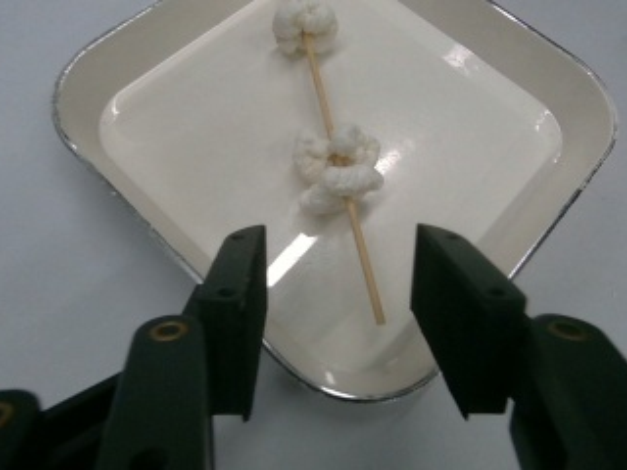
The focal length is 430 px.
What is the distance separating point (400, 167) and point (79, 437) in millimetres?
126

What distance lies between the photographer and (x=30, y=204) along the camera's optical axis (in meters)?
0.14

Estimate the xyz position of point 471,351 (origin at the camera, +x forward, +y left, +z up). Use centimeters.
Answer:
(7.4, -2.7, -2.0)

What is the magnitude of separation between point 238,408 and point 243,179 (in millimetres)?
90

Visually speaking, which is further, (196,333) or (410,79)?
(410,79)

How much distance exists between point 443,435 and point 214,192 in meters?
0.10

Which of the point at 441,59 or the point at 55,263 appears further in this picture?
the point at 441,59

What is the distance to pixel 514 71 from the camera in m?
0.17

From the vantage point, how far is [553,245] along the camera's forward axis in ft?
0.49

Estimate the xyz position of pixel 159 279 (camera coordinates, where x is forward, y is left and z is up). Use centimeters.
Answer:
(13.2, 4.8, -1.4)

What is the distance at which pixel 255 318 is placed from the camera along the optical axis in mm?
79

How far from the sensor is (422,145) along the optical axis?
158mm

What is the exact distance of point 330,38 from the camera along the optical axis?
169 millimetres

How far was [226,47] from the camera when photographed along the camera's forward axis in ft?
0.55

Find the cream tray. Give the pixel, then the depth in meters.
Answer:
(175,89), 0.157 meters

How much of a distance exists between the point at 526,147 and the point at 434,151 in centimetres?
3.6

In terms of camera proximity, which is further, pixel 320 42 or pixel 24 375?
pixel 320 42

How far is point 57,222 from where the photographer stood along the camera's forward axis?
135 mm
